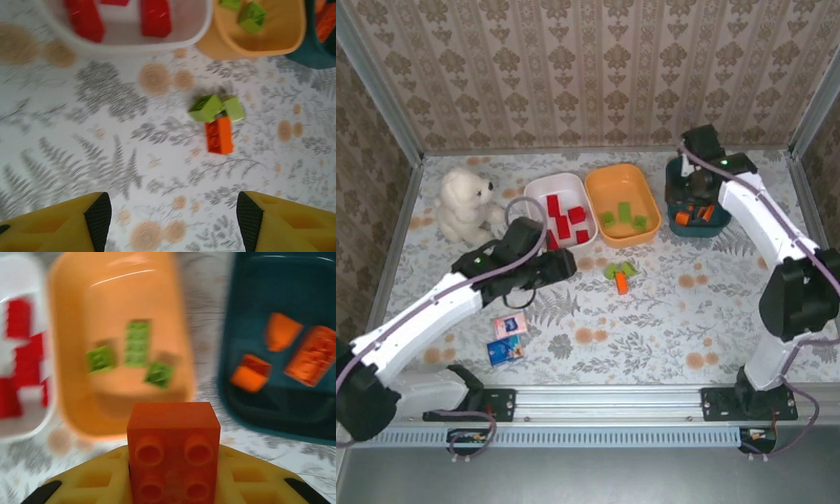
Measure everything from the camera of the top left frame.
- The orange brick @ 219,135, relative to the gripper: left side or right side?
= right
- Could you estimate how far the orange brick @ 219,135 is from the camera? Report lengths in mm.
= 263
